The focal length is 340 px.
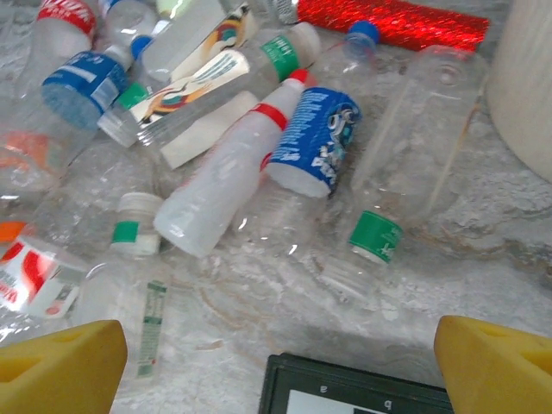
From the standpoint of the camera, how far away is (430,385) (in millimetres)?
223

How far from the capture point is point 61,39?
16.34 inches

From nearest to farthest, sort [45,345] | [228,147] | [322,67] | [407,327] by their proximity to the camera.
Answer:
1. [45,345]
2. [407,327]
3. [228,147]
4. [322,67]

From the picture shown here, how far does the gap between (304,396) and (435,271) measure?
0.449 feet

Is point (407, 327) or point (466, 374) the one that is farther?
point (407, 327)

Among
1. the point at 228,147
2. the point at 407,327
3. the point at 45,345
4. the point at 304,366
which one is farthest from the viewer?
the point at 228,147

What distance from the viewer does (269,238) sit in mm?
292

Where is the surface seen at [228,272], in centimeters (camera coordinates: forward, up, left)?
(30.0, -5.8, 4.3)

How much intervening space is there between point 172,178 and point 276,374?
221mm

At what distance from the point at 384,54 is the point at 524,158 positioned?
16.7cm

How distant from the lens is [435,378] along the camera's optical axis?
0.24 m

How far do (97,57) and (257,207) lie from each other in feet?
0.83

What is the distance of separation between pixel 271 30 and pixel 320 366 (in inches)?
14.29

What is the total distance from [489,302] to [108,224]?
1.102 ft

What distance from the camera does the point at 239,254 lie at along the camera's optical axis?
30.4 centimetres

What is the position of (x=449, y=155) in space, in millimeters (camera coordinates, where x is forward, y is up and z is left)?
(240, 37, -124)

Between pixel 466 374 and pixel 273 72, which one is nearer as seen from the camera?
pixel 466 374

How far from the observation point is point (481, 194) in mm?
277

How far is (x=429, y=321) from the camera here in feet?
0.82

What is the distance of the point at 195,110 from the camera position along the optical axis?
1.014 ft

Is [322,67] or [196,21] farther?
[196,21]

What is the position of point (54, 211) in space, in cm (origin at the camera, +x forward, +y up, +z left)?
(29.7, -0.4, 19.8)

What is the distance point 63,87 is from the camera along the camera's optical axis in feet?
1.09
